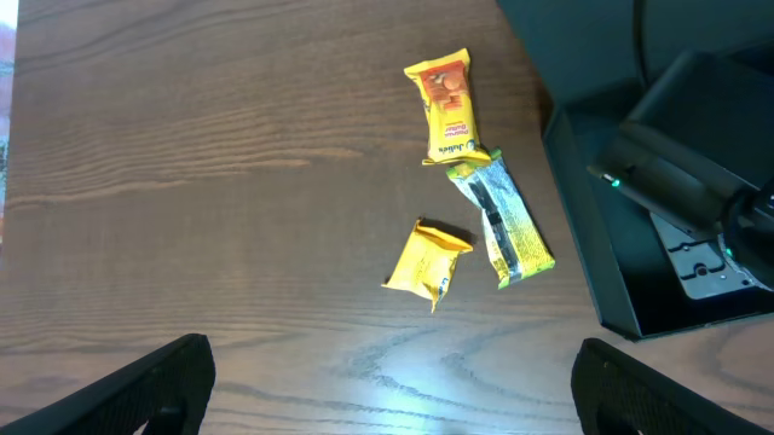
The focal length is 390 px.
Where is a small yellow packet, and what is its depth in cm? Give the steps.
Position in the image: (426, 266)
Opposite edges: (413, 292), (445, 234)
Span in the image = √((445 - 413)² + (292 - 234)²) = 66 px
Real span ≈ 6.2 cm
Distance from the camera = focal length · real span / span in the image = 390 · 6.2 / 66 = 36.6 cm
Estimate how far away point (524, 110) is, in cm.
38.6
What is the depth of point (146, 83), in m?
0.501
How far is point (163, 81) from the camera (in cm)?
49.5
